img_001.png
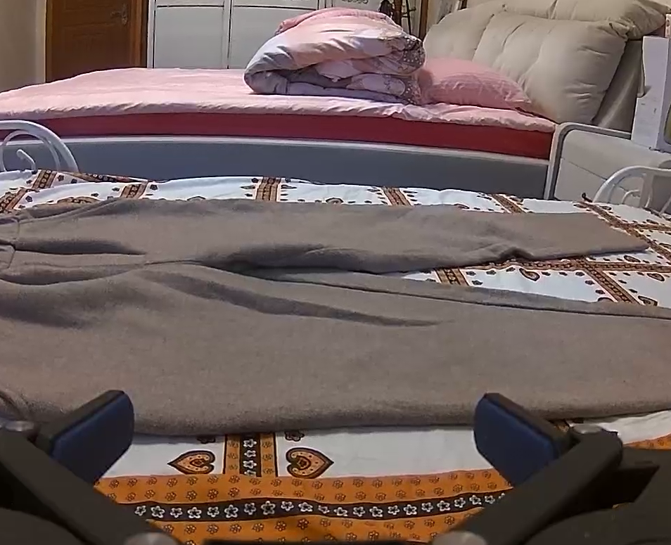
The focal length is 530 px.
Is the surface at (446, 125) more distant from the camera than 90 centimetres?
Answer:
yes
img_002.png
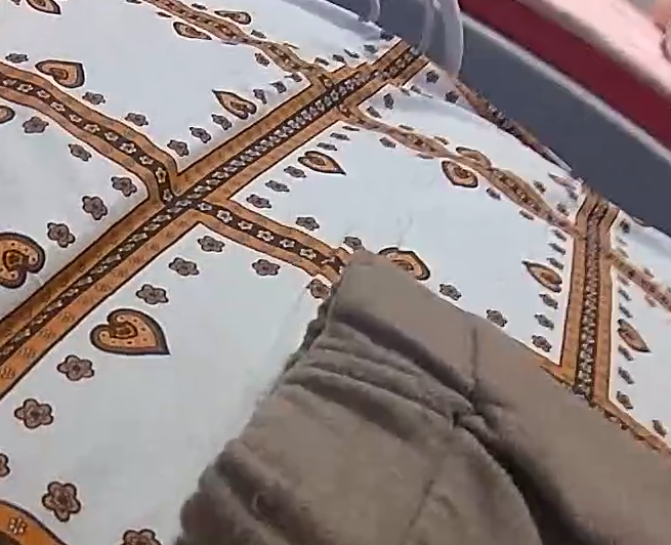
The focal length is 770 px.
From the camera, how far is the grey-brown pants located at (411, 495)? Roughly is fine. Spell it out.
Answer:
sixteen centimetres
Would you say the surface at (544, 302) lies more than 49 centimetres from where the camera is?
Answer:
no
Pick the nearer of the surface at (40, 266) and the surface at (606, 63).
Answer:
the surface at (40, 266)
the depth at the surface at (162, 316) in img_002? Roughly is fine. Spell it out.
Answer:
twenty-six centimetres
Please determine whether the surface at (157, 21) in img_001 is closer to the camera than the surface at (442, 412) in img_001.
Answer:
no
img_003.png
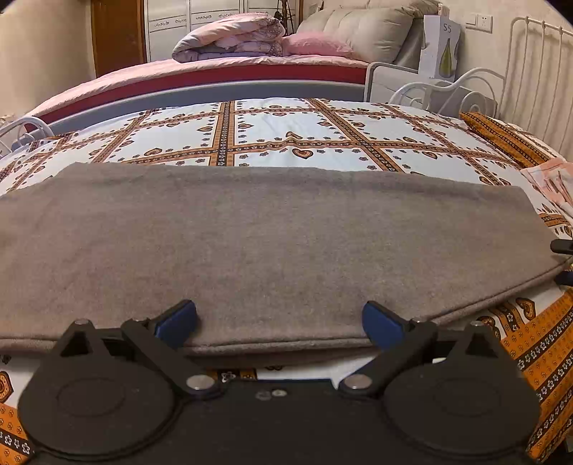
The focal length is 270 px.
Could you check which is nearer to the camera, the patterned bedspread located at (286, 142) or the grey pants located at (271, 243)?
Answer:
the grey pants
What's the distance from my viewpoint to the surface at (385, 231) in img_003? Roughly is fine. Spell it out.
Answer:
nineteen centimetres
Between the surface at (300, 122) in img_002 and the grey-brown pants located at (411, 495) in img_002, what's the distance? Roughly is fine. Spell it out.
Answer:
thirty-one centimetres
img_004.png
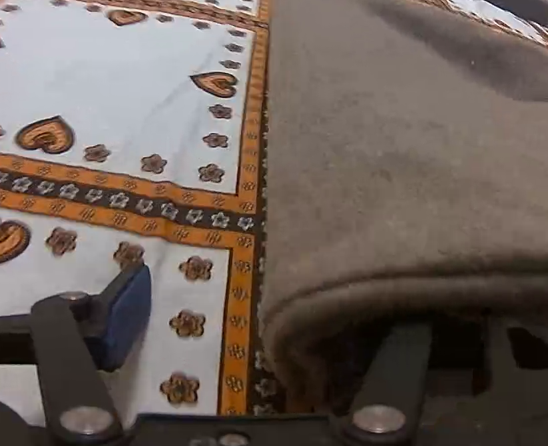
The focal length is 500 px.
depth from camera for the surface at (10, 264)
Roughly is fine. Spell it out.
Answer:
fifteen centimetres
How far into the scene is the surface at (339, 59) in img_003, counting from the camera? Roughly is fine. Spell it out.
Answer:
one hundred three centimetres
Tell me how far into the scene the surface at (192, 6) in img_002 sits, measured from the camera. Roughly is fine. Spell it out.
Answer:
fifty-one centimetres
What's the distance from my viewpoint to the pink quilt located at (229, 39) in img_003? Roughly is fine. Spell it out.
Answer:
ninety-seven centimetres
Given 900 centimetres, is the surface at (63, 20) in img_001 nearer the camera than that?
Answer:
yes
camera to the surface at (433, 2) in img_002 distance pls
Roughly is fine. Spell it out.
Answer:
sixty-four centimetres
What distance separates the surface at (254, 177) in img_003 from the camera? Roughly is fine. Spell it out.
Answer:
twenty-four centimetres
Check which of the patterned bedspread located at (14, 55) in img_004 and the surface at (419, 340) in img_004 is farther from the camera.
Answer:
the patterned bedspread located at (14, 55) in img_004
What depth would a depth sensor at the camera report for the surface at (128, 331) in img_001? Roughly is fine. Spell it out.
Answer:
thirty-seven centimetres
